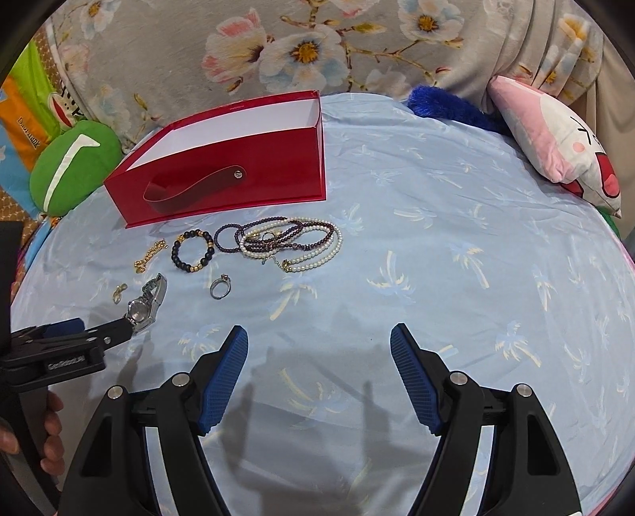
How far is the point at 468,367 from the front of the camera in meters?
0.15

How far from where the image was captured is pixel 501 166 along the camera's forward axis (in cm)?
35.2

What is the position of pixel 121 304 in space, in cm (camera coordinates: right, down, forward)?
(-22.2, 5.0, 21.1)

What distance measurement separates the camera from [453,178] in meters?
0.32

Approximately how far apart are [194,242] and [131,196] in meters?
0.14

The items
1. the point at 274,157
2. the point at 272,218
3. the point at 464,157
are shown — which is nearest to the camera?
the point at 274,157

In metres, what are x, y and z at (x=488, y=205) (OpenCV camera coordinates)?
(0.231, -0.073, 0.271)

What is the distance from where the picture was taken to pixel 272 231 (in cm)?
26.0

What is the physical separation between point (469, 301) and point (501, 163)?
0.36 meters

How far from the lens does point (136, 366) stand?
16.4cm

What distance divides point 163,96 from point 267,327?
69.5 cm

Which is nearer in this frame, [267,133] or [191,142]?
[267,133]

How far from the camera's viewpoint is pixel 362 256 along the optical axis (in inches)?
9.01

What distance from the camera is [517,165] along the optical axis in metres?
0.36

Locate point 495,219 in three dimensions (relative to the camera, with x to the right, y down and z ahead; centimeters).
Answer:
(22.4, -5.1, 25.2)

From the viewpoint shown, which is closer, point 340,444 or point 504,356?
point 340,444

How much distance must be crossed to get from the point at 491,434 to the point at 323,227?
9.64 inches

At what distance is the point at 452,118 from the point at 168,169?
568mm

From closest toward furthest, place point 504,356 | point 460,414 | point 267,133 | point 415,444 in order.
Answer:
1. point 460,414
2. point 415,444
3. point 504,356
4. point 267,133

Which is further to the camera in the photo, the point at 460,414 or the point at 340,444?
the point at 340,444

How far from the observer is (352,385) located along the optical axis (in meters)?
0.15

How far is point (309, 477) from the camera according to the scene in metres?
0.11

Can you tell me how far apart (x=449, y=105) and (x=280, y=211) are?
1.581 feet
